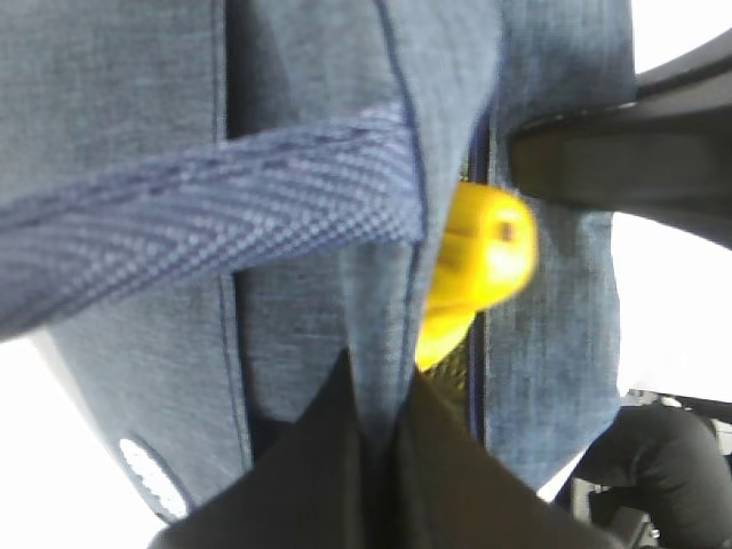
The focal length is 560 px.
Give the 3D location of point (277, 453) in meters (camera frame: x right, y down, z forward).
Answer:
(-0.013, 0.028, 0.080)

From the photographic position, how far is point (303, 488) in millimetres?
70

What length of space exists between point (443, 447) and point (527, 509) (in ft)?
0.058

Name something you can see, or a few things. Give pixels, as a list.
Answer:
- white logo [152, 475]
- handle strap [216, 217]
- pear [482, 254]

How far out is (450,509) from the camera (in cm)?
6.8

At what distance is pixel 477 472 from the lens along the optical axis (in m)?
0.075

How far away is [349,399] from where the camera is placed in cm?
9.6

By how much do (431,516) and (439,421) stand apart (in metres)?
0.024

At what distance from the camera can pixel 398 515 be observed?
0.279ft

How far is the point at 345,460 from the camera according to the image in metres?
0.079

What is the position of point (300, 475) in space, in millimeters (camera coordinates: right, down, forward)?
(-9, 28, 74)

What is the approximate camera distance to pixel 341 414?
9.1 cm

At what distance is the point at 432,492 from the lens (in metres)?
0.071

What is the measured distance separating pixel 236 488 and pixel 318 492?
0.010 meters

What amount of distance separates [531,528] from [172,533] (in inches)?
1.52
